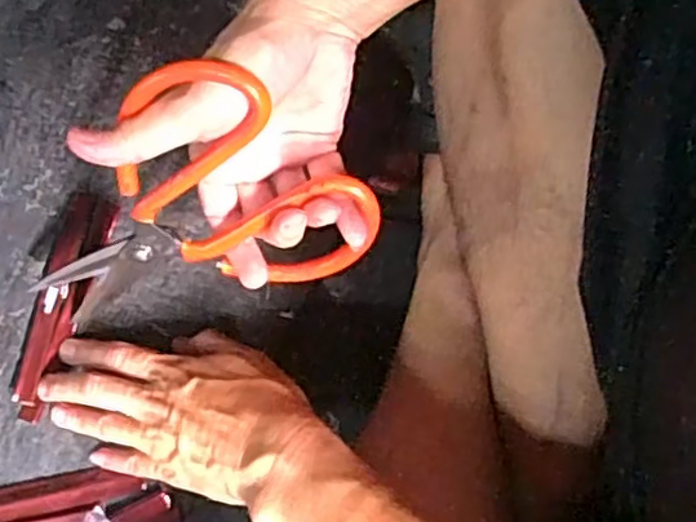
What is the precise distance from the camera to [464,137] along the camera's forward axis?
0.459 m

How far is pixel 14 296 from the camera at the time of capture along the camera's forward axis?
488 millimetres

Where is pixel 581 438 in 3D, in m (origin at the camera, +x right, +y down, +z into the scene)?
(0.121, 0.094, 0.455)

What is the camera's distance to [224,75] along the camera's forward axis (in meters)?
0.352

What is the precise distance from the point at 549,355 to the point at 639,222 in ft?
0.282

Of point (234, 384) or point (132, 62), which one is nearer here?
point (234, 384)

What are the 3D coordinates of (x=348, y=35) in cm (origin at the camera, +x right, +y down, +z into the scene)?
(-0.1, -10.8, 38.4)

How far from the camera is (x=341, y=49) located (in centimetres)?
38.4

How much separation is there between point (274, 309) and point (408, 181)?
0.456 ft

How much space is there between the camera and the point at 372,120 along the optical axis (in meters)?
0.570

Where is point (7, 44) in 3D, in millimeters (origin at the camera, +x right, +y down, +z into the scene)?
(-233, -149, 513)

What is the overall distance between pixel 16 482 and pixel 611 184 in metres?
0.379

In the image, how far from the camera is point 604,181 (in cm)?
42.3

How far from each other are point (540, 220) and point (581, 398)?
0.322ft

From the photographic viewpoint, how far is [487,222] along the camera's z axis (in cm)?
46.1

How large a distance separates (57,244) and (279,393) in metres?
0.192

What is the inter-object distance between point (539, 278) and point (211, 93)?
0.206 metres

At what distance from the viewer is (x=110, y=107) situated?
0.526m

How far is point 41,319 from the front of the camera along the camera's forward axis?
1.596 feet
